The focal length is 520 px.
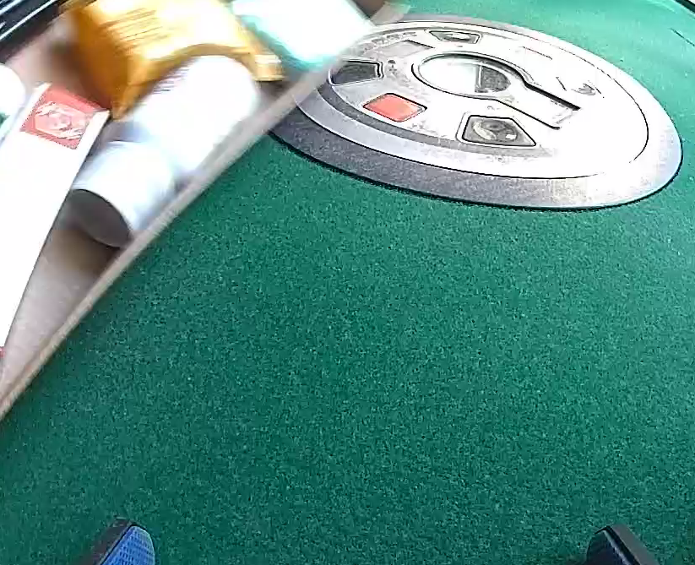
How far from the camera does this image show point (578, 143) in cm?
22.2

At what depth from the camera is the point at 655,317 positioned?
15.1 centimetres

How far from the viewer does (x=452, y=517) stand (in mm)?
110

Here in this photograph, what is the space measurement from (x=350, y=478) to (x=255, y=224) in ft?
0.33

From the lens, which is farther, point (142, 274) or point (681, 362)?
point (142, 274)

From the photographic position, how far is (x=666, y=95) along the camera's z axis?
0.906ft

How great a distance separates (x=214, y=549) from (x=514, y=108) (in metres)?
0.23

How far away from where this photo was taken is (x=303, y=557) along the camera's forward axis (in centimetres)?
10.5

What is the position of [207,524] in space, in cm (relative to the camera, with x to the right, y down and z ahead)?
(-3.4, 5.6, 11.1)

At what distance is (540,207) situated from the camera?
188mm

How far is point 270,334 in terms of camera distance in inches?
5.90

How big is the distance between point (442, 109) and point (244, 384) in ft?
0.55

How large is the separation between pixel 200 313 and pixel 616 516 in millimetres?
131

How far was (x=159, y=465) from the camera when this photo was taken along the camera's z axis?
0.12 metres

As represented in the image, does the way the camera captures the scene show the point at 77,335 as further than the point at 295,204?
No

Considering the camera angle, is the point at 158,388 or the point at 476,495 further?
the point at 158,388

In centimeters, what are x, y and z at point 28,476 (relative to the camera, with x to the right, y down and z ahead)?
(-9.2, 5.0, 12.0)
